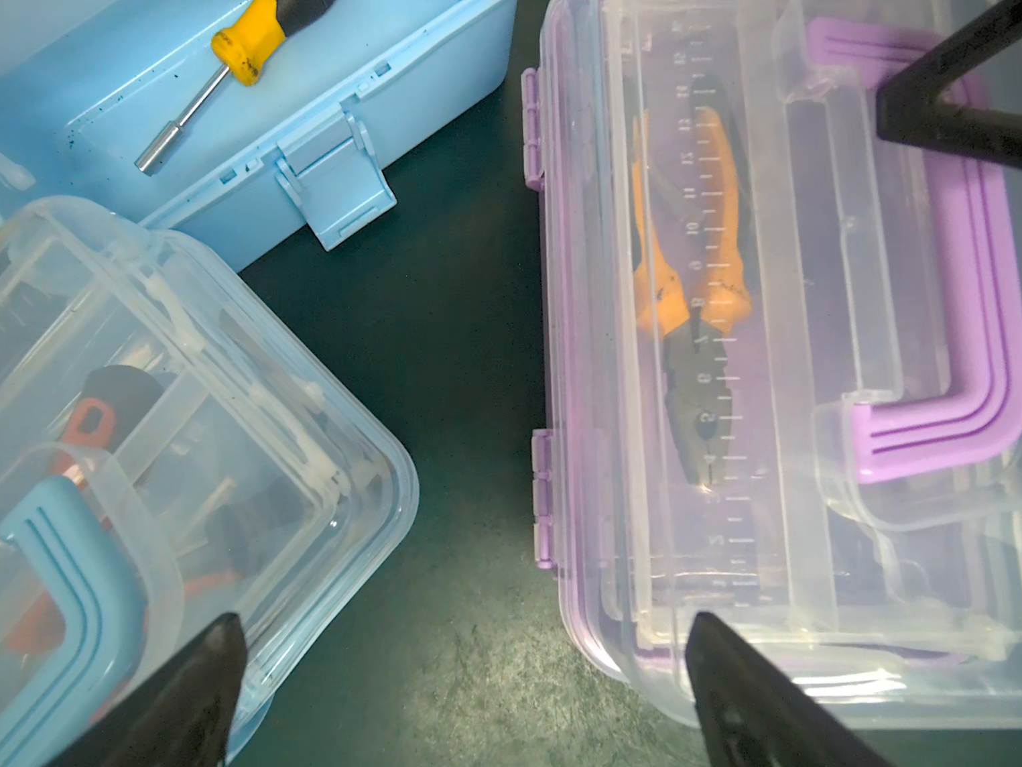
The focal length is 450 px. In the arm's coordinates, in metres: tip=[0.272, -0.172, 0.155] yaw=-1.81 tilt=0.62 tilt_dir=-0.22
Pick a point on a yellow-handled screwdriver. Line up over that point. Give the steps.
Yellow-handled screwdriver: at (244, 45)
Spot straight below the gripper: (470, 540)
Offset right in the picture ~ -0.128 m
Offset up in the picture ~ 0.260 m
Picture right, in the arm's axes = (cos(yaw), sin(yaw)) = (cos(-1.81), sin(-1.81)) = (-0.237, -0.972)
Picture up, in the arm's axes = (-sin(yaw), cos(yaw)) = (0.972, -0.237)
Move = offset right * picture right + offset up * picture up = -0.128 * (-0.237, -0.972) + 0.260 * (0.972, -0.237) = (0.283, 0.063) m
Target = tip + move = (0.272, -0.172) + (0.283, 0.063) = (0.555, -0.109) m
Distance to move = sqrt(0.283**2 + 0.063**2) = 0.290 m
Lined up before moving (within 0.02 m)? 0.290 >= 0.02, so no
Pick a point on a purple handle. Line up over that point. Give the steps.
Purple handle: at (960, 428)
Spot straight below the gripper: (470, 540)
Offset right in the picture ~ 0.131 m
Offset up in the picture ~ 0.044 m
Picture right, in the arm's axes = (cos(yaw), sin(yaw)) = (cos(-1.81), sin(-1.81)) = (-0.237, -0.972)
Picture up, in the arm's axes = (-sin(yaw), cos(yaw)) = (0.972, -0.237)
Move = offset right * picture right + offset up * picture up = 0.131 * (-0.237, -0.972) + 0.044 * (0.972, -0.237) = (0.012, -0.138) m
Target = tip + move = (0.272, -0.172) + (0.012, -0.138) = (0.284, -0.310) m
Distance to move = sqrt(0.012**2 + (-0.138)**2) = 0.139 m
Lined up before moving (within 0.02 m)? 0.139 >= 0.02, so no
